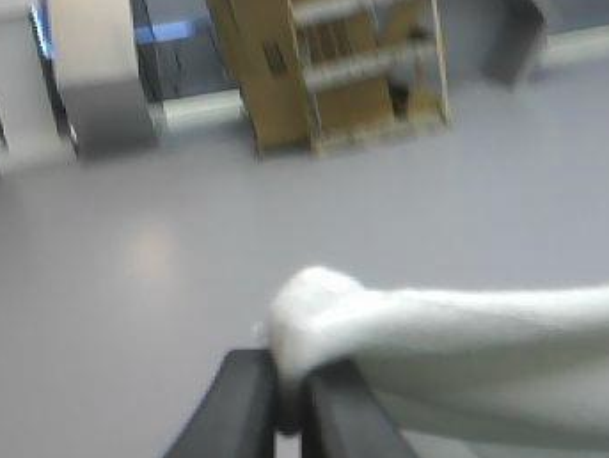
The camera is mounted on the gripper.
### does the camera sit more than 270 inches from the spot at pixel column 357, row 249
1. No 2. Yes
1

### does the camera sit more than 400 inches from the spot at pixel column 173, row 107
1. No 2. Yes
1

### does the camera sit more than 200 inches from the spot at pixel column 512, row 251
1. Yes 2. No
2

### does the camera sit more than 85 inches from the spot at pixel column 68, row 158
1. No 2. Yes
2

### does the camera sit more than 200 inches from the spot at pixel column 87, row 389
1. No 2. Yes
1

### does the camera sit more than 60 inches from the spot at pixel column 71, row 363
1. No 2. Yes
2

